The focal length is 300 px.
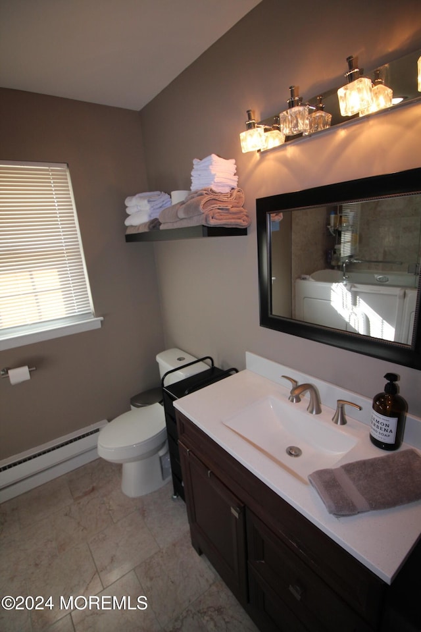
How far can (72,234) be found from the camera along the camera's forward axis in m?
2.03

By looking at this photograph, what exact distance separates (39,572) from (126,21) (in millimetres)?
2625

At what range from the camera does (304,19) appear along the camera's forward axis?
1020mm

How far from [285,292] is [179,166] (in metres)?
1.11

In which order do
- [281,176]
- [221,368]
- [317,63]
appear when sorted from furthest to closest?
[221,368] > [281,176] > [317,63]

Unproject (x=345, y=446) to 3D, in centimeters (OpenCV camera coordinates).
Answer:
(48, 46, 106)

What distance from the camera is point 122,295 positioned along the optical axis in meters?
2.27

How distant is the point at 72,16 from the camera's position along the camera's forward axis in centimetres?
117

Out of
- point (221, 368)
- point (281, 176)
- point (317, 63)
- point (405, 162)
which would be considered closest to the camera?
point (405, 162)

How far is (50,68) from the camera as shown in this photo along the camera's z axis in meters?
1.49

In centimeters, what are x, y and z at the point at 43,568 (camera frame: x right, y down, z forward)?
(-88, 133, 157)

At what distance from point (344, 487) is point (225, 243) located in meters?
1.21

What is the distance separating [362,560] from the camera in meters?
0.67

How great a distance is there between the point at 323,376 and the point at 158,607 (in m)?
1.30

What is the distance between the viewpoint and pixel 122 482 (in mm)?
2021

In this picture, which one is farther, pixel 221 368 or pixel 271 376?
pixel 221 368

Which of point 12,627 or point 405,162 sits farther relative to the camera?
point 12,627

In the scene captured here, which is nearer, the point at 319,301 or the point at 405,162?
the point at 405,162

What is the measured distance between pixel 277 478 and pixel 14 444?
192 cm

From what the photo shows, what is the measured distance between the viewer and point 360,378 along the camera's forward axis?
1.12 meters

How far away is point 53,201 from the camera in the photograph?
193 centimetres

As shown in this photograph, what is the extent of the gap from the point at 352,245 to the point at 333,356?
44 centimetres

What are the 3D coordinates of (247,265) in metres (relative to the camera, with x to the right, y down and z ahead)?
(0.19, -0.26, 1.51)
